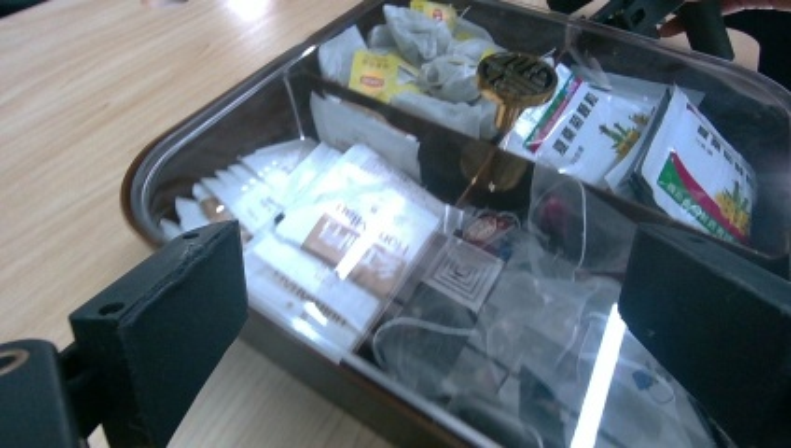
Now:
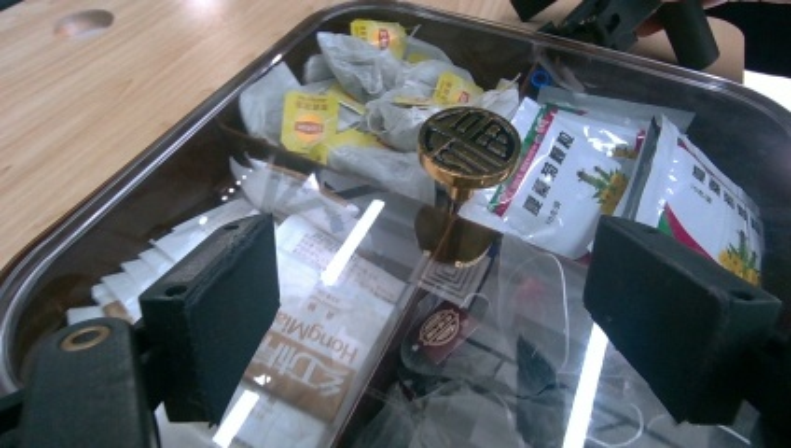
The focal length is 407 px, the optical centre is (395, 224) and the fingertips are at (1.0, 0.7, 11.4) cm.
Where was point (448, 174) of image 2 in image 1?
[500, 93]
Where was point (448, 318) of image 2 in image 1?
[487, 221]
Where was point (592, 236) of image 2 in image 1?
[609, 176]
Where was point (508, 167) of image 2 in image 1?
[547, 93]
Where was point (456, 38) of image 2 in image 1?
[500, 20]
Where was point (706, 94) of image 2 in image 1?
[716, 74]
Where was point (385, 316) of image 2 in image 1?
[432, 225]
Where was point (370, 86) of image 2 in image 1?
[425, 51]
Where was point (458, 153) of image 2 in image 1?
[509, 80]
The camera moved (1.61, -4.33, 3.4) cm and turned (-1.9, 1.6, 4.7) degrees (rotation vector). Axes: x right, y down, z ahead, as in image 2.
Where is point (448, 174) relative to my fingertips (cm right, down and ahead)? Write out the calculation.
In image 1: (500, 93)
Lens distortion: small
Without the rotation = (500, 93) rotated by (1.9, -1.6, -4.7) degrees = (477, 71)
Shift in y = 71 - 174 = -103 px
Pixels from centre = 71 - 224 = -153 px
Depth = (focal length * move down - pixels from centre * move ahead) / shift = (407 * (-4.33) - (-153) * 3.4) / (-103) = (-1762.31 - (-520.2)) / (-103) = -1242.11 / (-103) = 12.1 cm
Right of the camera = (x - centre x) * depth / focal length = (448 - 395) * 12.1 / 407 = 1.6 cm
Down from the camera = (y - centre y) * depth / focal length = (174 - 224) * 12.1 / 407 = -1.5 cm
Offset = (right, down, depth) - fingertips = (1.6, -1.5, 12.1) - (1.0, 0.7, 11.4) = (0.6, -2.2, 0.7) cm
If I closed now, would that point be between the fingertips? no
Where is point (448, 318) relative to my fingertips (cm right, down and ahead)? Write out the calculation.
In image 1: (487, 221)
Lens distortion: small
Without the rotation = (487, 221) rotated by (1.9, -1.6, -4.7) degrees = (474, 201)
Shift in y = 201 - 318 = -117 px
Pixels from centre = 201 - 224 = -23 px
Depth = (focal length * move down - pixels from centre * move ahead) / shift = (407 * (-4.33) - (-23) * 3.4) / (-117) = (-1762.31 - (-78.2)) / (-117) = -1684.11 / (-117) = 14.4 cm
Right of the camera = (x - centre x) * depth / focal length = (448 - 395) * 14.4 / 407 = 1.9 cm
Down from the camera = (y - centre y) * depth / focal length = (318 - 224) * 14.4 / 407 = 3.3 cm
Offset = (right, down, depth) - fingertips = (1.9, 3.3, 14.4) - (1.0, 0.7, 11.4) = (0.9, 2.6, 3.0) cm
If I closed now, would that point be between the fingertips? no
